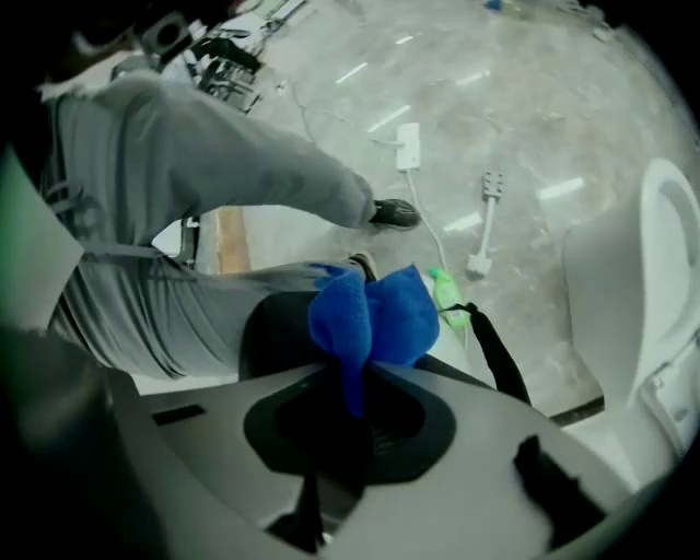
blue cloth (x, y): [372, 318]
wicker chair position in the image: not in view
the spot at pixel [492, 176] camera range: 417mm
